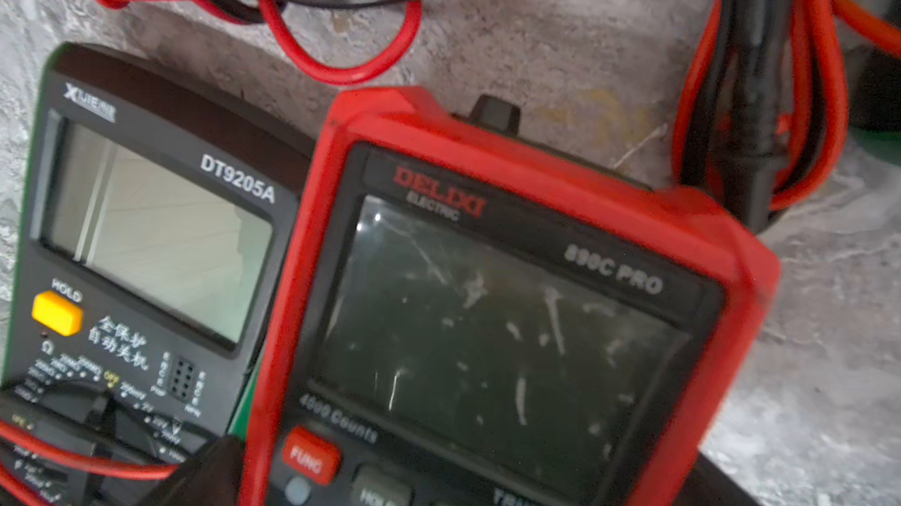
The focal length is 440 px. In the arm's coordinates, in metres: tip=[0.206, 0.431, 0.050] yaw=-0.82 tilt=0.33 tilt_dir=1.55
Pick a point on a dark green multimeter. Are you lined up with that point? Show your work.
Dark green multimeter: at (144, 249)
Spot straight below the gripper: (452, 463)
Error right in the image ≈ -0.083 m
Error up in the image ≈ 0.037 m
Image right, in the arm's axes = (cos(yaw), sin(yaw)) = (cos(-0.82), sin(-0.82)) = (0.682, -0.731)
Image up, in the arm's axes = (-sin(yaw), cos(yaw)) = (0.731, 0.682)
Move = error right × image right + error up × image up = -0.083 × (0.682, -0.731) + 0.037 × (0.731, 0.682) = (-0.030, 0.086) m
Goal = tip + move = (0.206, 0.431) + (-0.030, 0.086) = (0.176, 0.517) m
Length of the move = √((-0.030)² + 0.086²) = 0.091 m
Lined up (within 0.02 m)? 0.091 ≥ 0.02, so no
